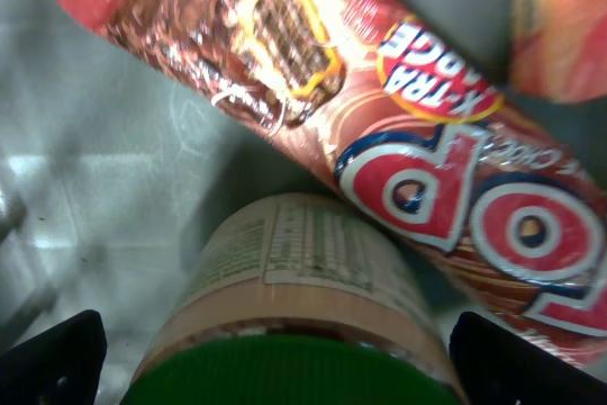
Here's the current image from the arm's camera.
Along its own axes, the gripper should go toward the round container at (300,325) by 1 cm to the right and 3 cm up.
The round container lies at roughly 6 cm from the camera.
